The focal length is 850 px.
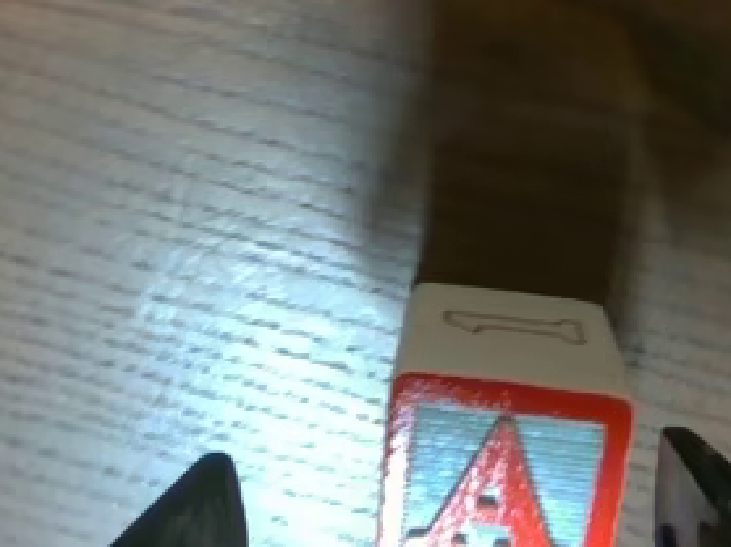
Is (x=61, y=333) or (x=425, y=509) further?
(x=61, y=333)

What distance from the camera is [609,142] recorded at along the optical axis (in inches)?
4.68

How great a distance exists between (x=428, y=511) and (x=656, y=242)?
2.01 inches

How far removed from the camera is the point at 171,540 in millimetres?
77

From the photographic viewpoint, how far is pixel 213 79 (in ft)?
0.405

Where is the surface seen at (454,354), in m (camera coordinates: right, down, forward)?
(0.011, 0.010, 0.107)

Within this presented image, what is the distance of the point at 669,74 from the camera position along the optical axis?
11.5cm

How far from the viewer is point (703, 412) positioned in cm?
13.1

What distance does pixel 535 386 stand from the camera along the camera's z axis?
0.101 m

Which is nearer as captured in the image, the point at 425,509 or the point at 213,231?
the point at 425,509

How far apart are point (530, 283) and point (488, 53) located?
3.5 cm

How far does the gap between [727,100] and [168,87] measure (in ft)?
0.263

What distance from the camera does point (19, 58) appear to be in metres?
0.126

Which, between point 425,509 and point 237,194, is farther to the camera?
point 237,194

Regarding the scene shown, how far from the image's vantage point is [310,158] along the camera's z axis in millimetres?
126

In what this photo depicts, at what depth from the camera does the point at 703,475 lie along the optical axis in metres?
0.081

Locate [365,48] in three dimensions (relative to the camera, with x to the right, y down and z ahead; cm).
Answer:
(0.0, -3.2, 11.9)

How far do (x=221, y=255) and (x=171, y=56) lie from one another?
3.1 centimetres

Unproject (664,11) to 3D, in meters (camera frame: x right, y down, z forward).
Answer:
(0.041, -0.036, 0.112)
